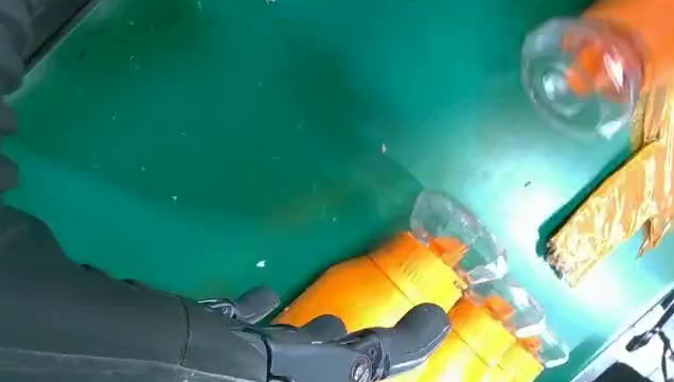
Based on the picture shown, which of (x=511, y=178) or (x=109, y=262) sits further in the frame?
(x=511, y=178)

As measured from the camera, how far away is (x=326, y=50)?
19.3 centimetres

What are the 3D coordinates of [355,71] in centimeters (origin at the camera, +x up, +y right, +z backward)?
(5.3, 0.8, -20.6)

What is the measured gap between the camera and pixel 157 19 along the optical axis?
0.154 meters

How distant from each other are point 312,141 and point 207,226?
62 millimetres

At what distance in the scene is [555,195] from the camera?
370mm

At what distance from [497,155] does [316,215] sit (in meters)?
0.132

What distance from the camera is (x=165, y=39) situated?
6.22 inches

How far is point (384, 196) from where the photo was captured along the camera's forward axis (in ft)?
0.859

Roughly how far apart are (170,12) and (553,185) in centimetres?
30.8

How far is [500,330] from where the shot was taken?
328 millimetres

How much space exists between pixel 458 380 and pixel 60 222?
0.859 feet

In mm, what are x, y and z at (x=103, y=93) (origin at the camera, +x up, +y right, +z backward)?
(33, -80, -157)

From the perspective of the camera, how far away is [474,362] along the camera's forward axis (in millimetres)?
317

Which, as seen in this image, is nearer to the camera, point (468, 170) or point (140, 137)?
point (140, 137)

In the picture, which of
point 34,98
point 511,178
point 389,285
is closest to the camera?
point 34,98

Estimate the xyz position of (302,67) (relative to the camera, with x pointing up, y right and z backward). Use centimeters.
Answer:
(5.1, -1.4, -19.1)

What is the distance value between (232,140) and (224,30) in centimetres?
4.5

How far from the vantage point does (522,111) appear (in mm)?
286

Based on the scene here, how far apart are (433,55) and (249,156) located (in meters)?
0.101

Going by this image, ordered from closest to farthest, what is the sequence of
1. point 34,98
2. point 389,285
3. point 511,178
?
1. point 34,98
2. point 389,285
3. point 511,178

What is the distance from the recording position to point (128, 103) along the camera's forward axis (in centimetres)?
16.3
